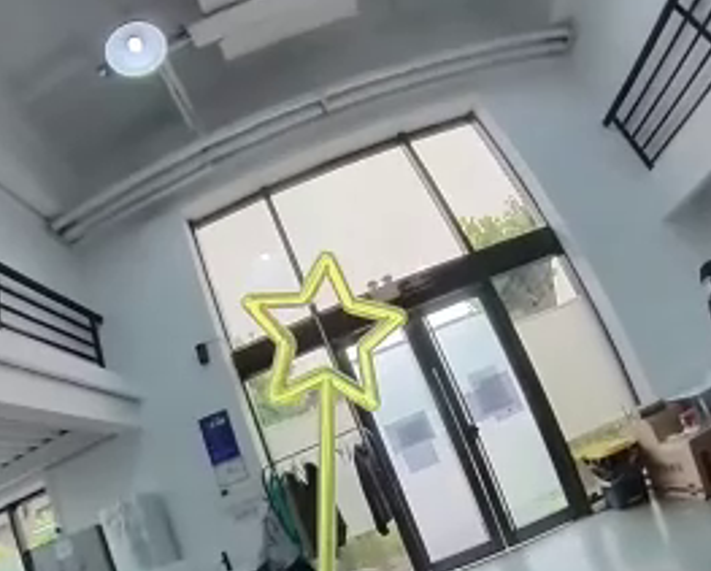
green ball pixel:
no green ball in this image
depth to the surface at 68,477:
10 ft
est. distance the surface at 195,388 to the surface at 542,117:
15 ft
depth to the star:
12 ft
